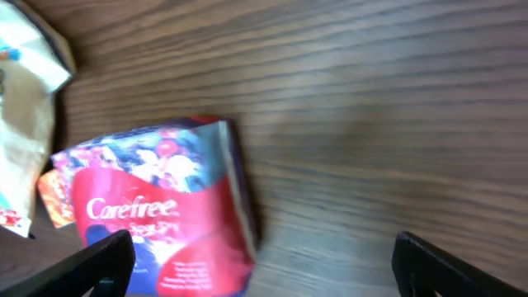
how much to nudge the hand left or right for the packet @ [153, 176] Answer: Something like 0.067 meters left.
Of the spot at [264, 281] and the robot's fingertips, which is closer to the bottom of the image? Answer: The spot at [264, 281] is nearer the bottom of the image than the robot's fingertips.
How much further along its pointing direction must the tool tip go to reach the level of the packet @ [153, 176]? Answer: Around 0.070 meters forward.
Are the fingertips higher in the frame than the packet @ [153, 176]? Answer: No.
